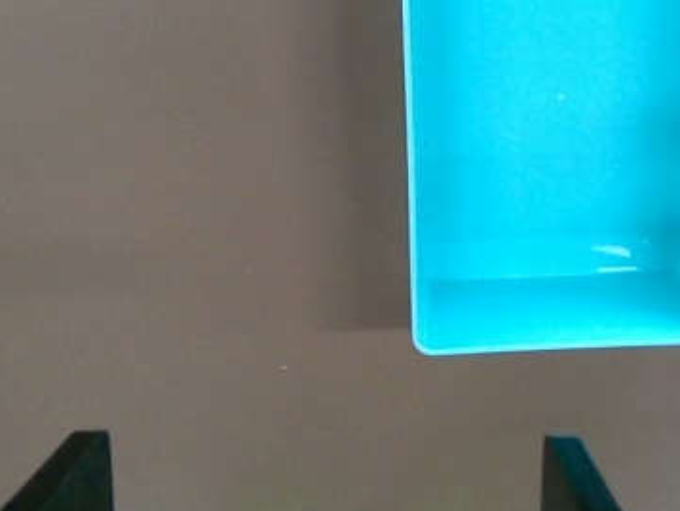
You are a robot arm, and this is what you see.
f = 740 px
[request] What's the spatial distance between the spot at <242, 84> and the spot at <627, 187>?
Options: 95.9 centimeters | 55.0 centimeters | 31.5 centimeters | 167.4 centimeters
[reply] 31.5 centimeters
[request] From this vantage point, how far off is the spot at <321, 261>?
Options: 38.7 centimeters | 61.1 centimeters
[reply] 61.1 centimeters
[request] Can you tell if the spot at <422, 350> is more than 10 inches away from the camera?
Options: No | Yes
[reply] Yes
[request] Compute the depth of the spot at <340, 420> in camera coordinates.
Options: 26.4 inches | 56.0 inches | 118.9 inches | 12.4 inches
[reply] 26.4 inches
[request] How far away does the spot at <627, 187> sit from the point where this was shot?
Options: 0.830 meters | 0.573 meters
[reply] 0.573 meters
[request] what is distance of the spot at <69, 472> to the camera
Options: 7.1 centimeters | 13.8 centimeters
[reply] 13.8 centimeters
